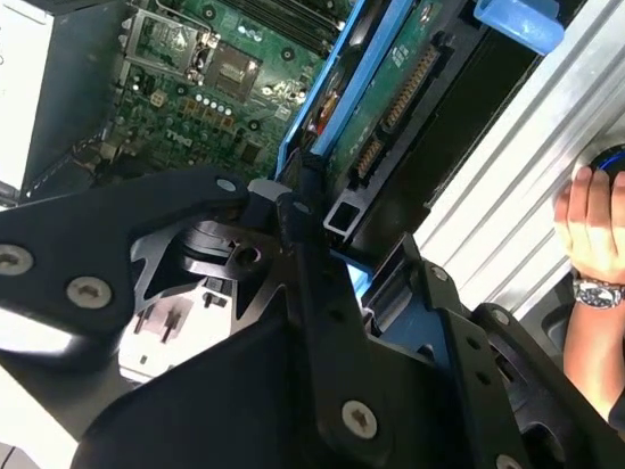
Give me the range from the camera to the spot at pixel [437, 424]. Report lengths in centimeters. ~7.8 centimeters.
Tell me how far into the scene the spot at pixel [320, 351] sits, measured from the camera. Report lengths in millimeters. ~73 millimeters.
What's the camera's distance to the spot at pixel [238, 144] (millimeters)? ~447 millimeters.
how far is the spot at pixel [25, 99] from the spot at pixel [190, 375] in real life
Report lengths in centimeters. ~29.3 centimeters.
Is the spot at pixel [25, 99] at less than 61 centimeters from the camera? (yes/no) Yes.
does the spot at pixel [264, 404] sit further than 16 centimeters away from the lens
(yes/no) No.
